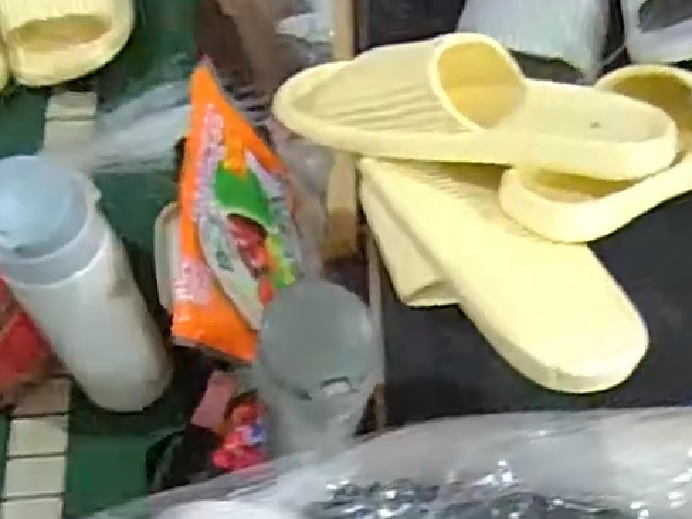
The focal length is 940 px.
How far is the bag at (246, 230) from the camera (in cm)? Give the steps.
Opposite edges: (212, 66), (192, 347)
Physical size across the view ≈ 17.8 cm
Apparent size = √((212 - 192)² + (347 - 66)²) = 282 px
Distance = focal length × physical size / apparent size = 940 × 17.8 / 282 = 59.3 cm
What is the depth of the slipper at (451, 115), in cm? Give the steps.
Opposite edges: (277, 90), (678, 131)
Physical size across the view ≈ 26.2 cm
Apparent size = √((678 - 277)² + (131 - 90)²) = 403 px
Distance = focal length × physical size / apparent size = 940 × 26.2 / 403 = 61.1 cm
